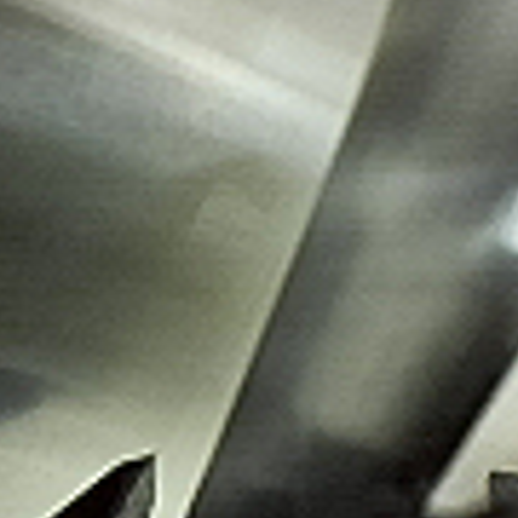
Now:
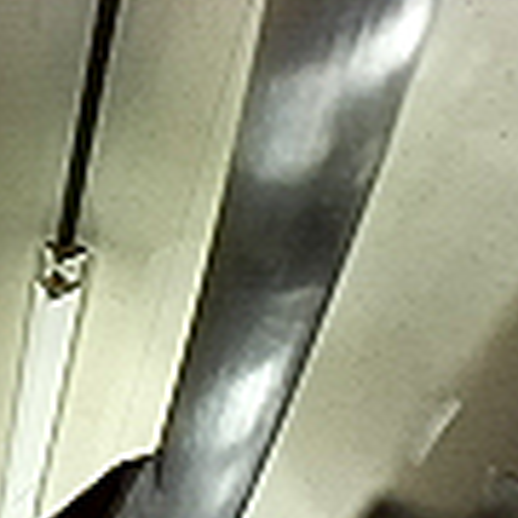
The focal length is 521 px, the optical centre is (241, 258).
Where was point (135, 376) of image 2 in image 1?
[172, 397]
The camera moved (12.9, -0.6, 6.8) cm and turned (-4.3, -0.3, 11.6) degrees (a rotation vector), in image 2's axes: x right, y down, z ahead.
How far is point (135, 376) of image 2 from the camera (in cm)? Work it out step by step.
Match in image 1: (172, 397)
Lens distortion: small
Corrected for the turn = (172, 397) rotated by (4.3, 0.3, -11.6) degrees = (201, 367)
Parallax in x = 201 - 135 = 66 px
Pixels from centre = 201 - 241 = -40 px
Depth = (focal length × move right - pixels from centre × move ahead) / parallax = (521 × 12.9 - (-40) × 6.8) / 66 = (6720.9 - (-272)) / 66 = 6992.9 / 66 = 106.0 cm
